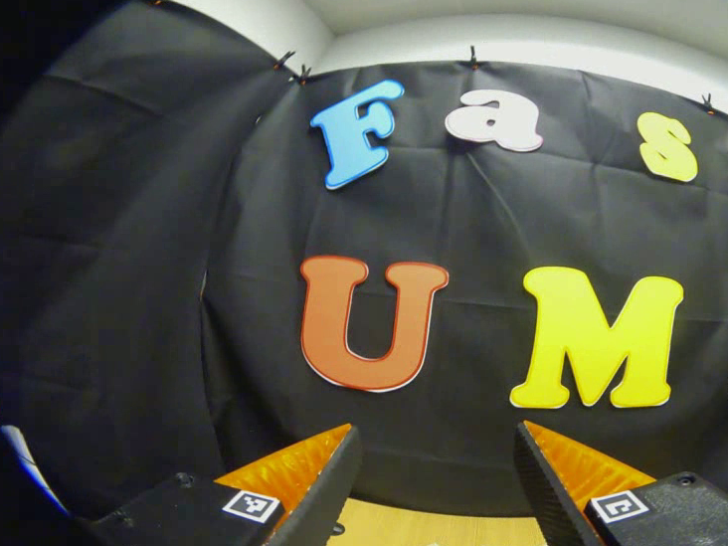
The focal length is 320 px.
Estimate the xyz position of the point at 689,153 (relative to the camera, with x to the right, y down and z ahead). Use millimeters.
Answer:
(575, -287, 314)

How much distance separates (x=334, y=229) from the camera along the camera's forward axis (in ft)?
1.645

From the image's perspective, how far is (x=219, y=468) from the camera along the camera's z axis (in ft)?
1.595

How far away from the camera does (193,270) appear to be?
20.81 inches

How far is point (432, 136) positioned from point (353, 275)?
28.8cm

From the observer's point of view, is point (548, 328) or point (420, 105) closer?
point (548, 328)

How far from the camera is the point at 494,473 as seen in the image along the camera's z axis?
35.2 centimetres

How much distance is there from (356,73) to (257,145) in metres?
0.259

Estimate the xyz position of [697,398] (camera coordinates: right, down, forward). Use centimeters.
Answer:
(52.7, 23.3, 25.7)

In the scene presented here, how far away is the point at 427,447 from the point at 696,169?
0.738 m

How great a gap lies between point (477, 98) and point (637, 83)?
37.6 cm

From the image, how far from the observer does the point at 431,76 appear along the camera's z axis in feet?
1.622

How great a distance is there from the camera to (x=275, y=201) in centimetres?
53.6

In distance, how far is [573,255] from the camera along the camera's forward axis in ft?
1.234

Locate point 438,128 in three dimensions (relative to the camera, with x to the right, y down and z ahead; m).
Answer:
(0.108, -0.278, 0.476)

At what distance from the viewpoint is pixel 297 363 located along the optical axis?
1.596ft

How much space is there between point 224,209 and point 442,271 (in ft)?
1.410

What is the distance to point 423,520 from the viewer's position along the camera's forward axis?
37.6 centimetres

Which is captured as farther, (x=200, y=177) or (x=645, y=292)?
(x=200, y=177)

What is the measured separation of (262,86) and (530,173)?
0.605 metres

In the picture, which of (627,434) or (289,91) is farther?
(289,91)
